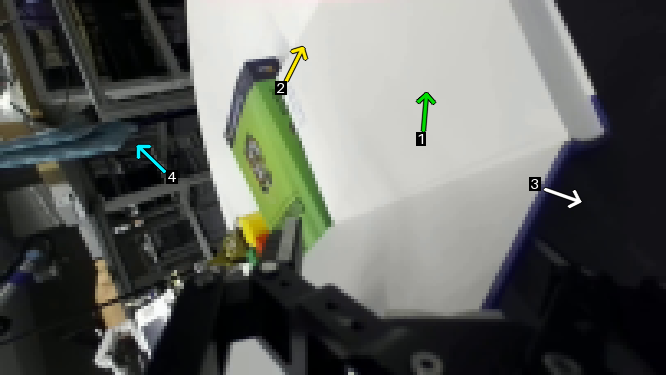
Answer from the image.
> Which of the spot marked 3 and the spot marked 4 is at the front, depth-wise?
the spot marked 3
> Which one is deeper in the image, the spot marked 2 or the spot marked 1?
the spot marked 2
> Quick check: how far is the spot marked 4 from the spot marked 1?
roughly 172.8 in
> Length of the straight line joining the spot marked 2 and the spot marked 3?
roughly 10.4 in
